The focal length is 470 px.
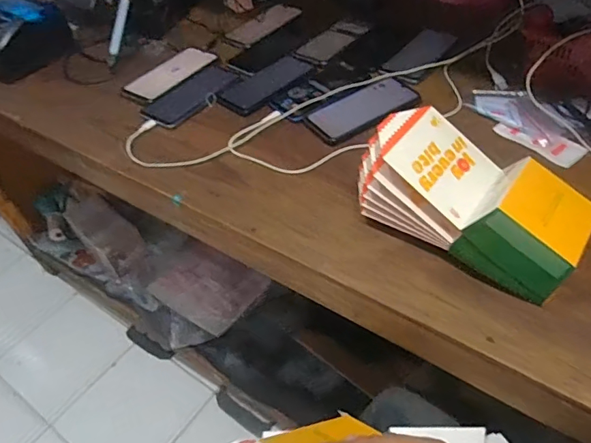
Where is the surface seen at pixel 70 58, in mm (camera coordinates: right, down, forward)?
(-405, -296, 891)

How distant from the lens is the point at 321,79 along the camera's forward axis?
0.764 metres

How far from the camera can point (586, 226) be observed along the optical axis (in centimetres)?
44.6

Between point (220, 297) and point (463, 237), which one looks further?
point (220, 297)

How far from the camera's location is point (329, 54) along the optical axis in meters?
0.809

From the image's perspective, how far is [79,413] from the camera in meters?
1.338

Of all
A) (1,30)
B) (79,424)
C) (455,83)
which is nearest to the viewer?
(455,83)

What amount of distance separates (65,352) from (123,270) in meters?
0.397

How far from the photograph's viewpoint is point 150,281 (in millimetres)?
1246

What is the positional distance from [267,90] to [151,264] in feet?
2.154

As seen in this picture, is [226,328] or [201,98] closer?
[201,98]

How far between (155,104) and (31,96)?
21.9cm

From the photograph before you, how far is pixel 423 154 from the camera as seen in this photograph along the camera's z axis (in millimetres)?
489

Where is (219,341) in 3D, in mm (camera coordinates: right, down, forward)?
(-185, 293, 1179)

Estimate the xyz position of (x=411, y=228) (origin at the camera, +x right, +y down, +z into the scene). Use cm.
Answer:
(12.7, 0.8, 51.0)

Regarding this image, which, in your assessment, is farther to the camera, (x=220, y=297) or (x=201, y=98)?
(x=220, y=297)

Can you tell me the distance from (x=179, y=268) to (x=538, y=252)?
93.9 cm

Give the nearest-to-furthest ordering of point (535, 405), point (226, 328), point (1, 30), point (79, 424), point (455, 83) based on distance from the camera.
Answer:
point (535, 405), point (455, 83), point (1, 30), point (226, 328), point (79, 424)

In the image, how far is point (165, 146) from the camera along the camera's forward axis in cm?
70.2

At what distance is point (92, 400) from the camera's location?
1369 mm

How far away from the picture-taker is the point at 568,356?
42.6cm

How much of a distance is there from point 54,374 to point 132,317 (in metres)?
0.296

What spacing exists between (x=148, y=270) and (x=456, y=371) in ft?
3.082
